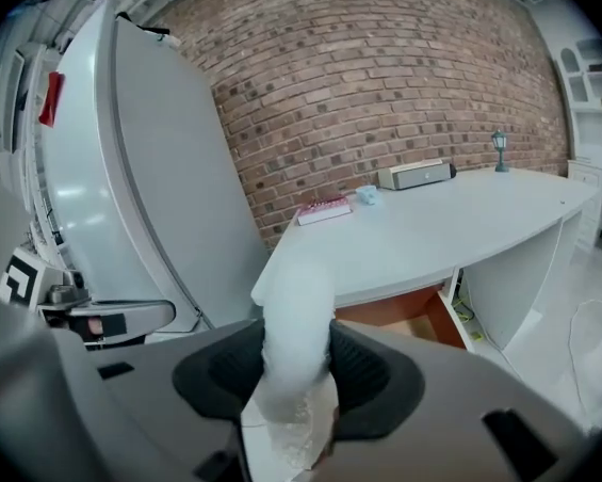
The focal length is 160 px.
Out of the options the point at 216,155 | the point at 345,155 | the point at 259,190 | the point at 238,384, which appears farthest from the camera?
the point at 259,190

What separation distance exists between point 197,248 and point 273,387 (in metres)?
0.355

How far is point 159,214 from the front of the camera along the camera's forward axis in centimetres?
25.1

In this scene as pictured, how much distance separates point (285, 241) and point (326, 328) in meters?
0.317

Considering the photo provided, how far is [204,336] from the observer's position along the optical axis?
0.062m

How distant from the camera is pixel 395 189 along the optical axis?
539mm

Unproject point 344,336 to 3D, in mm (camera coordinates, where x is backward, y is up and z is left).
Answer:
(-75, -49, -23)

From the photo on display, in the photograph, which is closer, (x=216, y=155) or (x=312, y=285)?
(x=312, y=285)

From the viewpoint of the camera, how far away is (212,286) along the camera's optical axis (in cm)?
36.0

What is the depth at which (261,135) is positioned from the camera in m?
0.641

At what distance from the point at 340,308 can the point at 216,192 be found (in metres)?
0.486

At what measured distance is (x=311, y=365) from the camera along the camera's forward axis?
8.2cm

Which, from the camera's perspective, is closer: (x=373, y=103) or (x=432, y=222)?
(x=432, y=222)

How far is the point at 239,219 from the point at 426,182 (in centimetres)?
71.6

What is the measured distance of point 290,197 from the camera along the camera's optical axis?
0.742 metres

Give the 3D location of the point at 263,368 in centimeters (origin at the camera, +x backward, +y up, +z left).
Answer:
(-8.5, -8.1, 2.3)

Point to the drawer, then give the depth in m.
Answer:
(405,314), 0.317 m

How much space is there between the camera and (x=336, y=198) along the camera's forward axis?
0.541m
